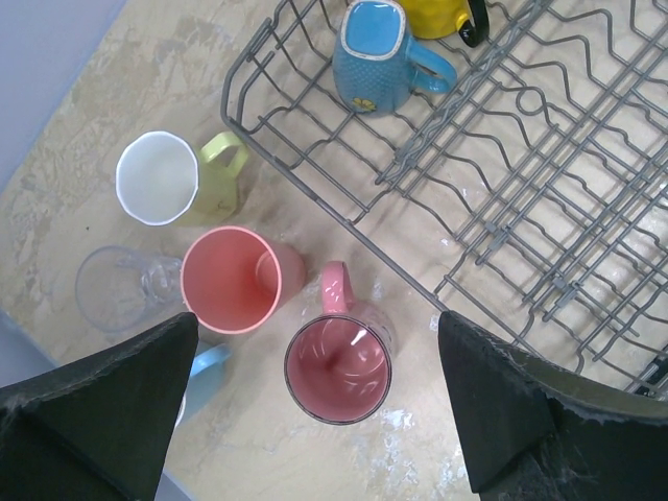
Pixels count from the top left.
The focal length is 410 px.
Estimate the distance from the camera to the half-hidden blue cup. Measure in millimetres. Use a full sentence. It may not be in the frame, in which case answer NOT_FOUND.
The depth of the half-hidden blue cup is 366 mm.
